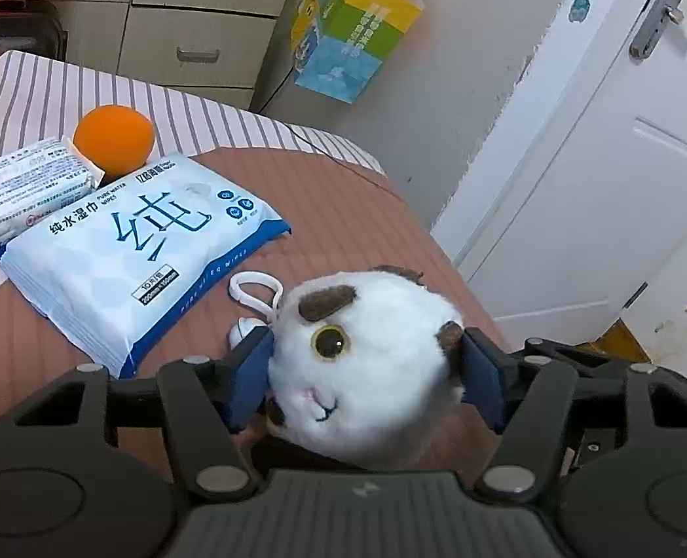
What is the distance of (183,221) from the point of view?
8.22 inches

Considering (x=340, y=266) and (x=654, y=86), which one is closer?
(x=340, y=266)

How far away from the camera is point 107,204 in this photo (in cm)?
20.3

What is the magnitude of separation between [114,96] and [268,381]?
0.806 feet

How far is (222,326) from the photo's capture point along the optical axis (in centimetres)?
20.5

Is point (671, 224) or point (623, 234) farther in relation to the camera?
point (671, 224)

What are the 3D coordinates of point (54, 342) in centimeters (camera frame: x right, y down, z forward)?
(-11.1, 2.7, 16.5)

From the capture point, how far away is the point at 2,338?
0.155 metres

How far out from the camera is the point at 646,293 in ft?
4.188

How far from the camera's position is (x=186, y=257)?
0.194m

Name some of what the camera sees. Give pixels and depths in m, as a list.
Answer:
- plush toy [368,375]: 0.139 m

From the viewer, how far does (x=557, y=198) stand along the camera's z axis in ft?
2.379

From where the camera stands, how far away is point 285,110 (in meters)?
1.040

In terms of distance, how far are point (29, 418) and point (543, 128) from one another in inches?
25.50

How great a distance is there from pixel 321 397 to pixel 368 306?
0.030 m

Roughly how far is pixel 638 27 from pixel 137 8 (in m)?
0.877

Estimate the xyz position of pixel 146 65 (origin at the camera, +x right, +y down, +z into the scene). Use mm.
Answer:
(-422, -437, 901)
